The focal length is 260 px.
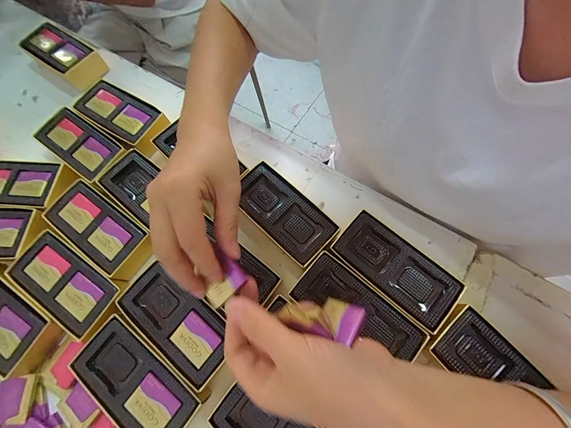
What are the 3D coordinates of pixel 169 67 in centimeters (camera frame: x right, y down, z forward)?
(-27.3, -34.3, 60.6)

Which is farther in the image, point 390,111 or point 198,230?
point 390,111

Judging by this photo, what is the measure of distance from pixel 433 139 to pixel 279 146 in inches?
7.00

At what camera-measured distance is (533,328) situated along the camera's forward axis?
0.804ft

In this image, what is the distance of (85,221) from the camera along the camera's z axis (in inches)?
10.83

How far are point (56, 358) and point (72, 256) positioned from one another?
97 mm

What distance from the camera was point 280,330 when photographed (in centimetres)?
15.4

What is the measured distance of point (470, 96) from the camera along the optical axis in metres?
0.177

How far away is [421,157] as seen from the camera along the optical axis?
0.226 meters

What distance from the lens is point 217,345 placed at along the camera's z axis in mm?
227

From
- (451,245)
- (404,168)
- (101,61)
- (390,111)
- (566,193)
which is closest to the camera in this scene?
(566,193)

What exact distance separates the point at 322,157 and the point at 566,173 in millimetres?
1028

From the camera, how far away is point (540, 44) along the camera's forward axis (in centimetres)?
14.2

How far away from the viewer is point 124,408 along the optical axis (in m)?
0.216

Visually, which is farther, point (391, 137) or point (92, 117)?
point (92, 117)

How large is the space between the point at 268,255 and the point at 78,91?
0.367 metres

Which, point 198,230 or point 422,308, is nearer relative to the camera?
point 198,230

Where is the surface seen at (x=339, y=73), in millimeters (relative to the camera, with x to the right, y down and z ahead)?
(52, -135, 247)

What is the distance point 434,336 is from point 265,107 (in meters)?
1.214

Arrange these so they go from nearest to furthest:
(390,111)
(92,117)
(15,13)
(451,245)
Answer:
(390,111), (451,245), (92,117), (15,13)

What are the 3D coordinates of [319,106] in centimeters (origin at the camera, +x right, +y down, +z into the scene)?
(16.6, -52.1, 124.7)

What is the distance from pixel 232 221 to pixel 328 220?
107 mm

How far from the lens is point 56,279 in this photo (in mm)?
256
